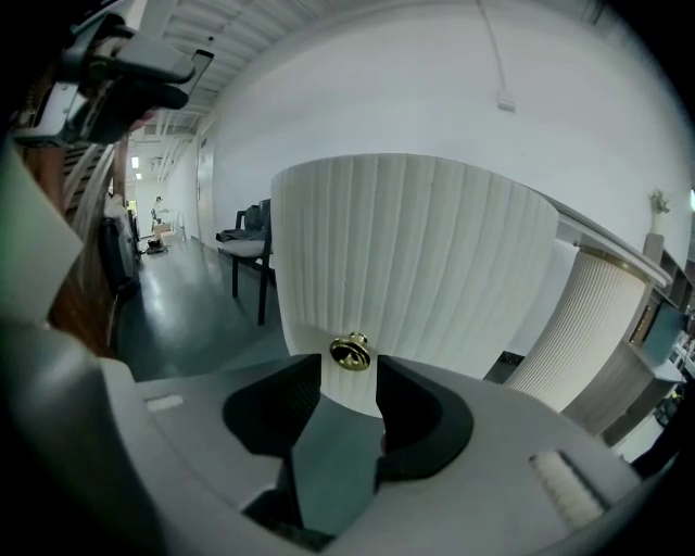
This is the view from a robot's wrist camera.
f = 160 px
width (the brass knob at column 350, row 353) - 2.3 centimeters.
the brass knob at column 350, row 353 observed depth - 9.7 centimeters.
